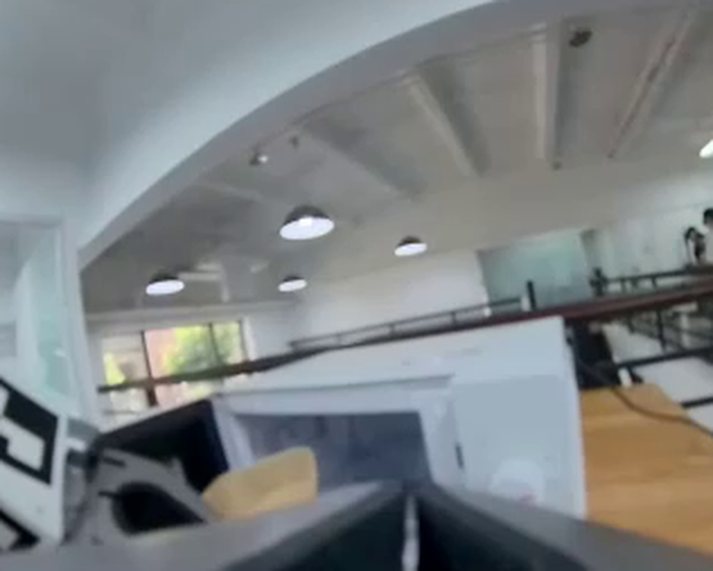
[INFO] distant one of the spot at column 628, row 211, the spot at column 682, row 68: the spot at column 628, row 211
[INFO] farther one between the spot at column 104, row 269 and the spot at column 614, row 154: the spot at column 104, row 269
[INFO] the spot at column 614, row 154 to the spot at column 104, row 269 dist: 8.80m
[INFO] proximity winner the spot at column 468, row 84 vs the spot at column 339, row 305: the spot at column 468, row 84
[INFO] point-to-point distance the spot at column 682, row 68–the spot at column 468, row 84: 2.66m
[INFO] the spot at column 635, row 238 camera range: 4.22m
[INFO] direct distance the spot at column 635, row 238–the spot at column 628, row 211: 0.46m
